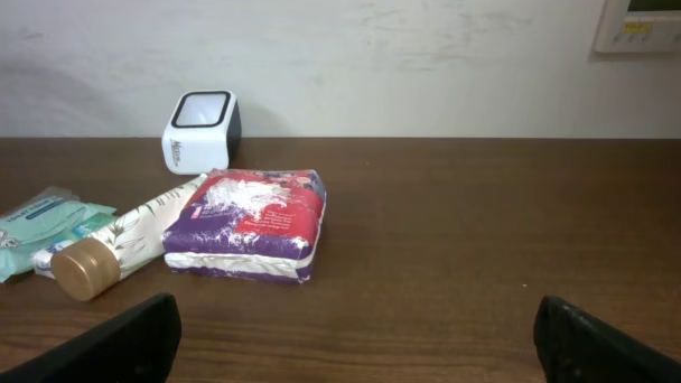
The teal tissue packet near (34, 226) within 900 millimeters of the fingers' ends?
yes
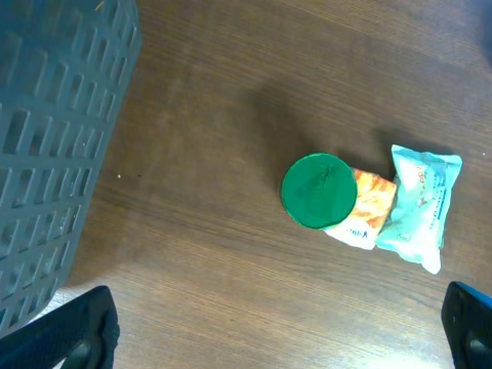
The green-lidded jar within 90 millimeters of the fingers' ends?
no
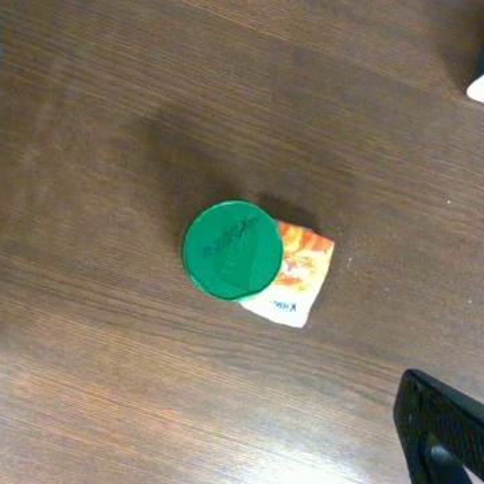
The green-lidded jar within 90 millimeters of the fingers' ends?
no
